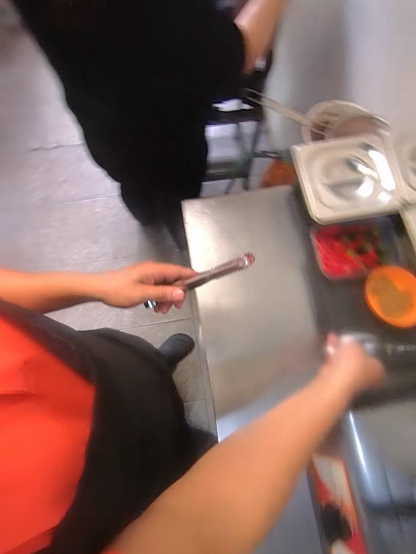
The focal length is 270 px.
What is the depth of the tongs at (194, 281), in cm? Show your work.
Edges: (144, 305), (255, 256)
Physical size ≈ 17.1 cm
Size in the image = √((255 − 144)² + (305 − 256)²) = 121 px
Depth = focal length × physical size / size in the image = 270 × 17.1 / 121 = 38.2 cm
